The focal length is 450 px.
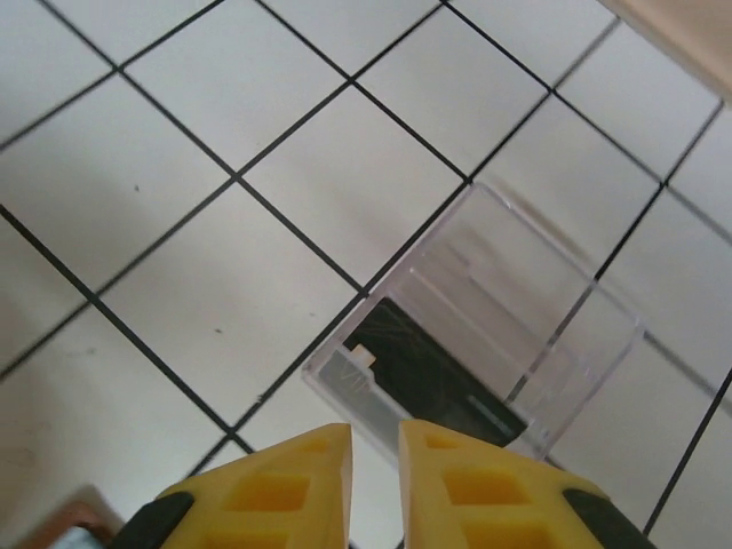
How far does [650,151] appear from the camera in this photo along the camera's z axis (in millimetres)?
312

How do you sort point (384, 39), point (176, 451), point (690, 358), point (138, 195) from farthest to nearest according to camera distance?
point (384, 39)
point (690, 358)
point (138, 195)
point (176, 451)

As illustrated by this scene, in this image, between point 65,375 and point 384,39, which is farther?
point 384,39

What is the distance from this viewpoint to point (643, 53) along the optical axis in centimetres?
33.7

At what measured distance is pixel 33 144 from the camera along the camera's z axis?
9.80 inches

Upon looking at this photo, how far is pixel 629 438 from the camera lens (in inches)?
9.98

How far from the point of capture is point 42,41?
267 mm

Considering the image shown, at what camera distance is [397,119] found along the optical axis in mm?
289

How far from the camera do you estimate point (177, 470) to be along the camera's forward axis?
0.216 m

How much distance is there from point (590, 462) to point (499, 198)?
16.1 centimetres

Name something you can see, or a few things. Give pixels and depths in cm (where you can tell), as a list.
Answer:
- card holder (58, 525): 20.0 cm
- dark credit card (446, 384): 20.4 cm
- pale card (342, 384): 23.5 cm
- clear plastic box (549, 309)

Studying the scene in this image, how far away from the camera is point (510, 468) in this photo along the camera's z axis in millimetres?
70

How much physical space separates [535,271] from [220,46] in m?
0.242

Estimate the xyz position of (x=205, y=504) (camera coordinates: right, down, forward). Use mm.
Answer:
(-22, 31, 61)

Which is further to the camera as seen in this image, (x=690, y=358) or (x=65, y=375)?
(x=690, y=358)

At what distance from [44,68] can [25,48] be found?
0.055ft

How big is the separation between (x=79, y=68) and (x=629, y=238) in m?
0.356

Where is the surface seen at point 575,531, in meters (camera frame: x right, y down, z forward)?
(0.025, 0.030, 0.054)
